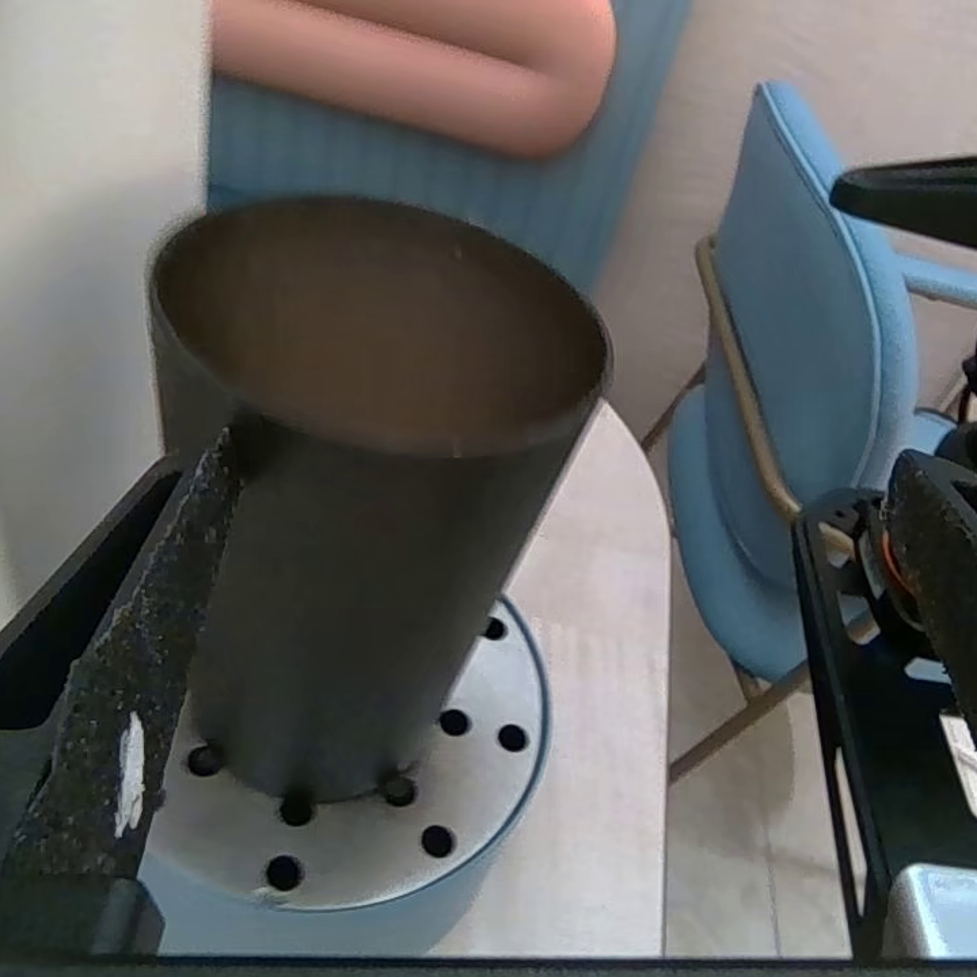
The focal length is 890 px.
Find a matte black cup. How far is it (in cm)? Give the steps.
Location: (390, 350)
Edges: (365, 200), (424, 745)
Size in pixels = √((424 - 365)² + (745 - 200)²) = 548 px
Physical size ≈ 11.7 cm
Depth = focal length × physical size / size in pixels = 890 × 11.7 / 548 = 19.0 cm
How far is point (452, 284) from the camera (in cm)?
17.4
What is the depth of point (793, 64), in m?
1.086
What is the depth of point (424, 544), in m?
0.139
